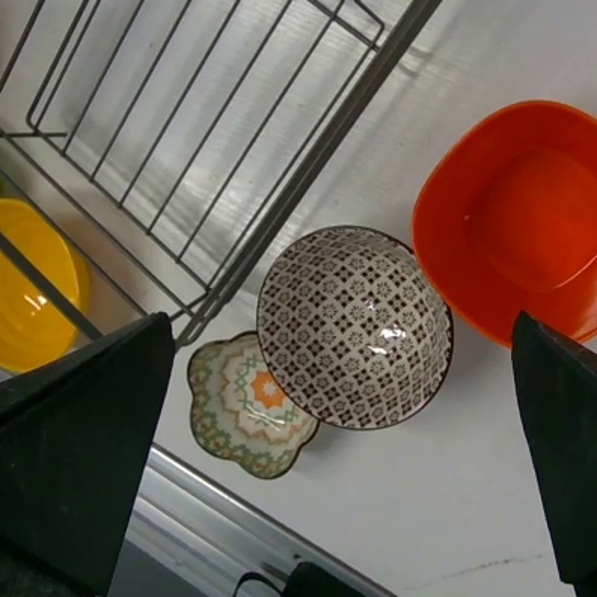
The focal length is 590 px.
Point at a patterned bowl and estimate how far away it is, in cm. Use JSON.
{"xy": [353, 321], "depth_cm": 36.0}
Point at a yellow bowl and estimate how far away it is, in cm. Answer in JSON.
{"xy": [8, 318], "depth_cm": 45.7}
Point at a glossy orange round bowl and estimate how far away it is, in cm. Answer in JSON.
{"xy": [544, 219], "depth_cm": 34.4}
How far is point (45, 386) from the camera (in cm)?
9.6
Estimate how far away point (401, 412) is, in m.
0.32
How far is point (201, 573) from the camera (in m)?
0.46
